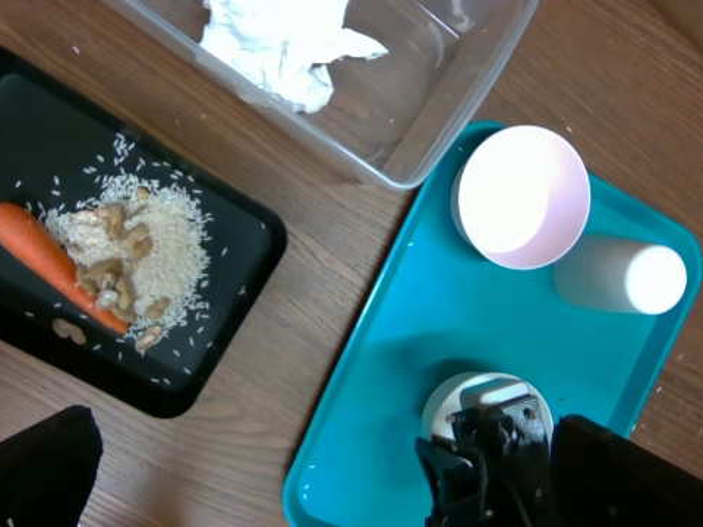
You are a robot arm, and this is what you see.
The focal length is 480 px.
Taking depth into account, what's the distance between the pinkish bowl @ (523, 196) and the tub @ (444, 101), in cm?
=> 12.0
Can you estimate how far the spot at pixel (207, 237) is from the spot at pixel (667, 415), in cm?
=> 50.2
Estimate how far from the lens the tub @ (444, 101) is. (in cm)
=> 38.6
